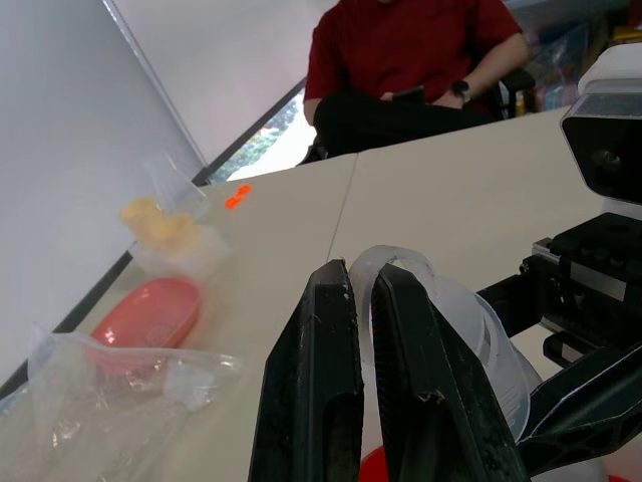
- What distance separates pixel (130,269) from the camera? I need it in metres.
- 0.681 m
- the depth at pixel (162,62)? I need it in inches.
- 35.8 in
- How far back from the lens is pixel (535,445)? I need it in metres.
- 0.095 m
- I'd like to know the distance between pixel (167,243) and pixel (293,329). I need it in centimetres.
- 50.2 cm
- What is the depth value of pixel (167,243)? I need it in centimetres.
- 53.3 cm
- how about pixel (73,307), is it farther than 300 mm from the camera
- yes
